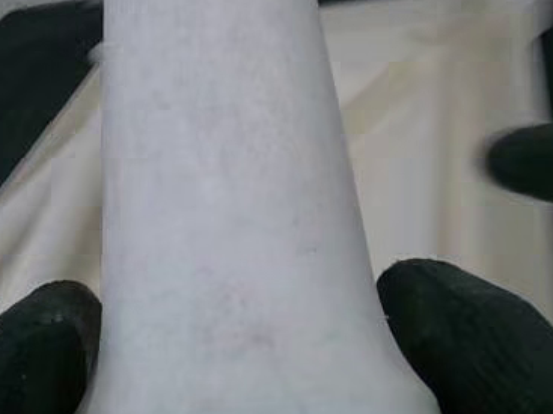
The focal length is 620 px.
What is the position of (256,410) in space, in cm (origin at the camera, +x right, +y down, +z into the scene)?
(-0.2, 2.1, 6.3)

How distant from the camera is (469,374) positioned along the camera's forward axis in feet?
0.233

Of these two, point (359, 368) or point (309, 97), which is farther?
point (309, 97)

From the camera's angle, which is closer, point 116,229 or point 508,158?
point 116,229

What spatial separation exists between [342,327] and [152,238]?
1.00 inches

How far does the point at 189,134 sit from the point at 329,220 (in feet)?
0.071

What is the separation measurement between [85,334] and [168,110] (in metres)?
0.032

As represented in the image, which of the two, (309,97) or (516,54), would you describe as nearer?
(309,97)

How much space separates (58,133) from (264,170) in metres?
0.508

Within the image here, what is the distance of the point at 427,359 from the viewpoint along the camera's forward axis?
0.077 m

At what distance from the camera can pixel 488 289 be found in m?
0.079

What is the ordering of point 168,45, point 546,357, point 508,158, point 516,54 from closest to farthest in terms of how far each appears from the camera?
point 546,357 → point 168,45 → point 508,158 → point 516,54

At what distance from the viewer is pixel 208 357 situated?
0.067 metres

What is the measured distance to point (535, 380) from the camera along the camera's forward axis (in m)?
0.066

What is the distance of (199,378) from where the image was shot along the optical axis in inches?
2.57

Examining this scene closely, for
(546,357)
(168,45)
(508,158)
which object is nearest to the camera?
(546,357)

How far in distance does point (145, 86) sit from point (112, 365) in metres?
0.039

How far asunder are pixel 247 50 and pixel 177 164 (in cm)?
2.1

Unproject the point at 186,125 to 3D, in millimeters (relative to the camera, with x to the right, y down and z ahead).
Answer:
(-12, -11, 82)

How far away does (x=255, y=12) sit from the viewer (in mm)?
92

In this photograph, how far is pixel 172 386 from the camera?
0.065 m

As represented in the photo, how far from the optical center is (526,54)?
1.403 ft

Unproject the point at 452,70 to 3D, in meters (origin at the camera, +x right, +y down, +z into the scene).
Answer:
(0.115, -0.090, 0.426)
